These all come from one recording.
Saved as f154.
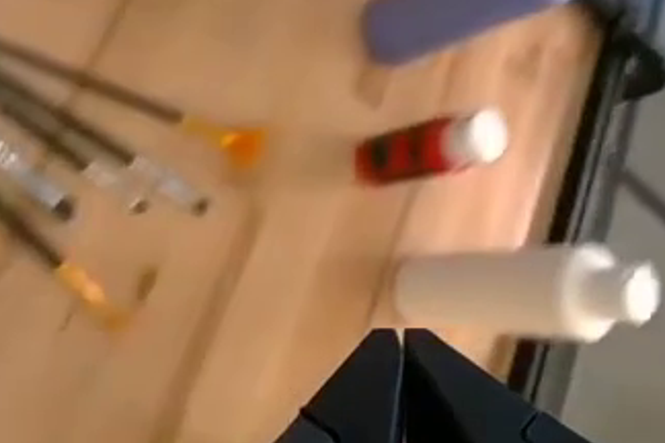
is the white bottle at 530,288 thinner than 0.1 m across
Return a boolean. true
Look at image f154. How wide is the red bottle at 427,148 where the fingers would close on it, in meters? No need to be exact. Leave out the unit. 0.03
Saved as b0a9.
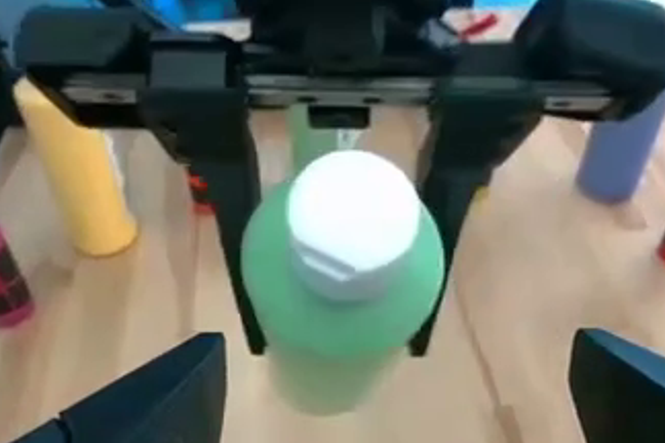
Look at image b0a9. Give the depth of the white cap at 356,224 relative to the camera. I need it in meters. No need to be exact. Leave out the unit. 0.13
